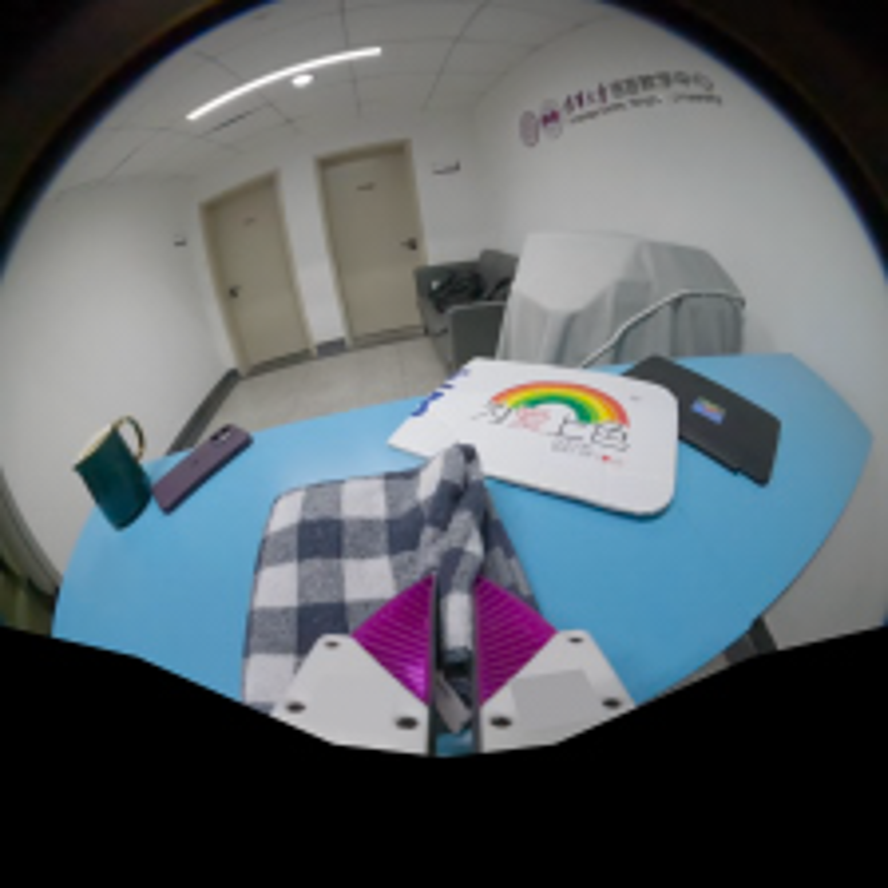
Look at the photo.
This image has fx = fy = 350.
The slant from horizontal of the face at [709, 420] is 0°.
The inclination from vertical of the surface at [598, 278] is 50°.
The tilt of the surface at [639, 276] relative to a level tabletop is 59°.
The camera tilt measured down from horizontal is 37°.
